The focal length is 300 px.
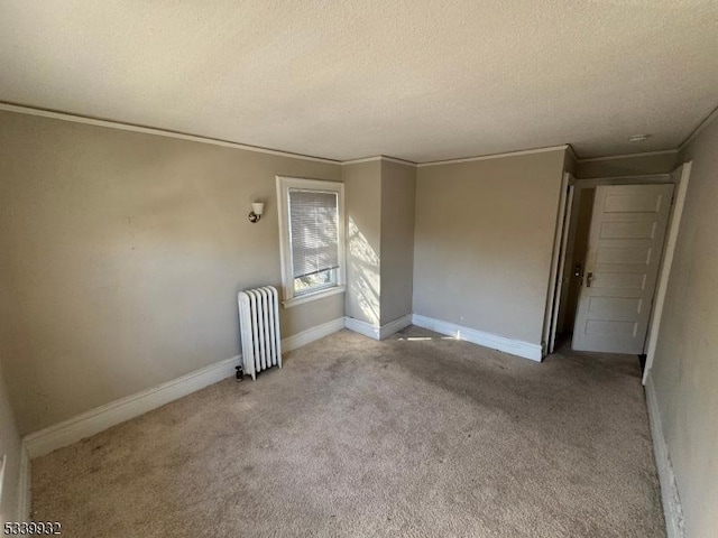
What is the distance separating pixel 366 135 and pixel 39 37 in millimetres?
1962

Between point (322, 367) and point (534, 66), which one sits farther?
point (322, 367)

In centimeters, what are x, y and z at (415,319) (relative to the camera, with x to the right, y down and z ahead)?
(84, 76, 448)

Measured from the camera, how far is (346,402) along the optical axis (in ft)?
8.77

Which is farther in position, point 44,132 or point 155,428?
point 155,428

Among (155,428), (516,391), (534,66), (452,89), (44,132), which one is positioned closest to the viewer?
(534,66)

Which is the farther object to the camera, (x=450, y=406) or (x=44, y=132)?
(x=450, y=406)

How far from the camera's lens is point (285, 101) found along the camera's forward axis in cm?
182

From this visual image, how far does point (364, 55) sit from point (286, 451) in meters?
2.42

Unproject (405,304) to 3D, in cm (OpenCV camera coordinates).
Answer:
(67, 51, 436)

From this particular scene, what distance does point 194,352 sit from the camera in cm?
282

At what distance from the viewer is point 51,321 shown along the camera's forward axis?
6.79 ft

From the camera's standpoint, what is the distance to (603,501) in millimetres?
1744

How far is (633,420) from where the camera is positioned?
7.90ft

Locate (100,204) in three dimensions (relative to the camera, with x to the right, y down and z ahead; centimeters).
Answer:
(-188, -47, 219)

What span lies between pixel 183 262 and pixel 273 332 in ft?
3.56

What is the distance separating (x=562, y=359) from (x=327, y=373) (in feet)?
8.73

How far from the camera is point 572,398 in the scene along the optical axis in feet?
8.87

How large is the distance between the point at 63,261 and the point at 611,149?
4.97m

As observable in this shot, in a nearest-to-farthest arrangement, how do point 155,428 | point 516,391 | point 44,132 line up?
1. point 44,132
2. point 155,428
3. point 516,391

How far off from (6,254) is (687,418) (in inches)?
162

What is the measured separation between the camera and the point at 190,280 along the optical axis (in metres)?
2.72

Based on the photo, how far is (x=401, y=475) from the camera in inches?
76.0
